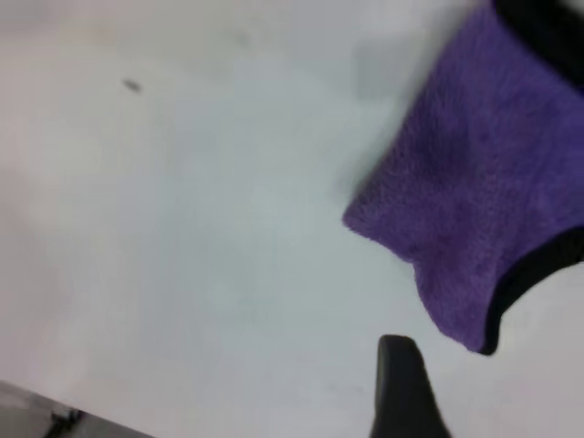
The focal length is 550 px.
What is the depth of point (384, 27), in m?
0.212
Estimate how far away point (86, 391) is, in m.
0.370
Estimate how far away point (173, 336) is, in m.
0.327
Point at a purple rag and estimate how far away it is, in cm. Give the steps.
Position in the image: (473, 198)
Edges: (409, 261), (573, 87)
Apparent span = √((573 - 409)² + (261 - 87)²) = 239 px
Real span ≈ 10.0 cm
Distance from the camera = focal length · real span / apparent span = 550 · 10.0 / 239 = 23.0 cm
